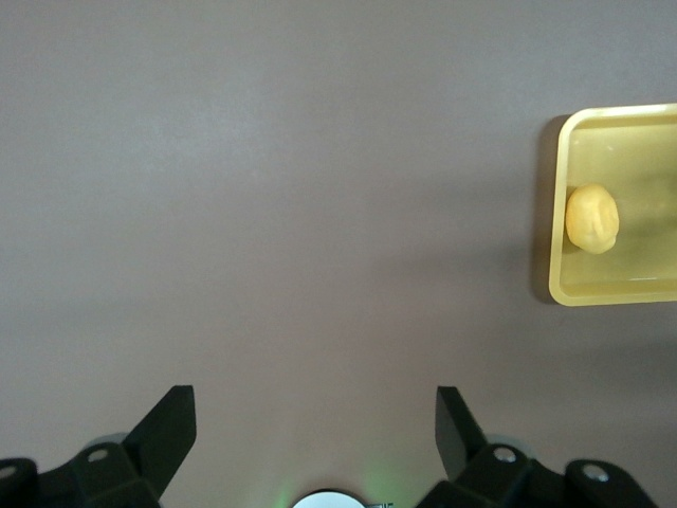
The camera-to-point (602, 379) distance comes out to 611 mm.
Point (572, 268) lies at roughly 577 mm from the camera.
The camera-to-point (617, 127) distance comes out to 530 mm.
